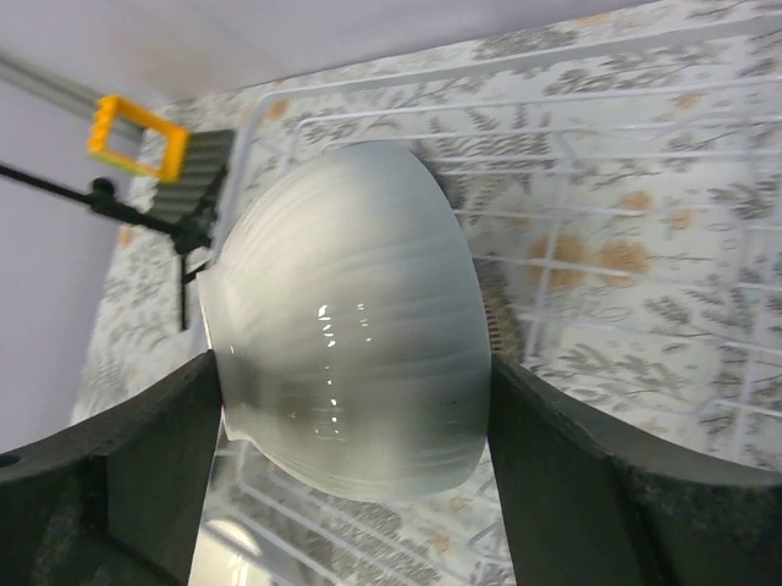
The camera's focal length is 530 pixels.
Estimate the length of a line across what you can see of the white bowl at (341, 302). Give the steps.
True span ≈ 9.3 cm
Opposite edges: (312, 160), (382, 500)
Apparent span = √((382 - 312)² + (500 - 160)²) = 347 px
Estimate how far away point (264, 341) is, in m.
0.136
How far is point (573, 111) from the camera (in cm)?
36.4
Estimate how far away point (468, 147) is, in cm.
41.0
